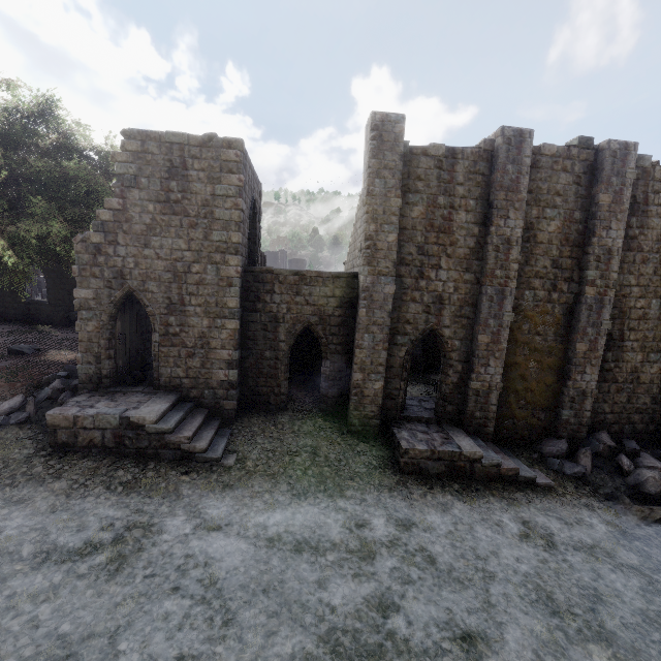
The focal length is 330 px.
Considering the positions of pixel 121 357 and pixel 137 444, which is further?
pixel 121 357

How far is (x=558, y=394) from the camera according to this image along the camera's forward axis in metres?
14.6

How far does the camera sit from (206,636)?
6773 mm

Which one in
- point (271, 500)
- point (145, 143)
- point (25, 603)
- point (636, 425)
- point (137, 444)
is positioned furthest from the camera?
point (636, 425)

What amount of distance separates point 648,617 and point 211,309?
15.8 metres

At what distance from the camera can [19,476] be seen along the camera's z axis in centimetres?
972

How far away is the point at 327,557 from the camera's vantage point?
888cm

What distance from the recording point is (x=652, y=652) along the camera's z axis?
7574 mm

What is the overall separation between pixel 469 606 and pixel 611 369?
40.2ft

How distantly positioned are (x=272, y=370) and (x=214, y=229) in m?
6.23

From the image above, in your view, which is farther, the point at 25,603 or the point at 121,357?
the point at 121,357

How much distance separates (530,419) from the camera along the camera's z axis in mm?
14664

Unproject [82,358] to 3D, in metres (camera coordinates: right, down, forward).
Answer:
(-9.61, 1.10, 12.78)

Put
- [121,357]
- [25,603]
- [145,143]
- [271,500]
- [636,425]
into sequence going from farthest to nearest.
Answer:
[636,425]
[121,357]
[145,143]
[271,500]
[25,603]

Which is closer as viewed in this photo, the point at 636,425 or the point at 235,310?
the point at 235,310

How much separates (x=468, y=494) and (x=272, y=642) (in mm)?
7800

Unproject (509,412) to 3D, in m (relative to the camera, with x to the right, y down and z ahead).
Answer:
(7.90, 3.62, 14.56)

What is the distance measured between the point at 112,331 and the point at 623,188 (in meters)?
20.9

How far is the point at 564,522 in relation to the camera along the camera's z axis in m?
11.1

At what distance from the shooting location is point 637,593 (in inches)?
356

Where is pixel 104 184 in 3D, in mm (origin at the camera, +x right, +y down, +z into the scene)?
(-9410, -6094, 13781)

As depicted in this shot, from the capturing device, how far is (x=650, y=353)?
47.9ft

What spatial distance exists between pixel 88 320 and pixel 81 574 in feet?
28.1
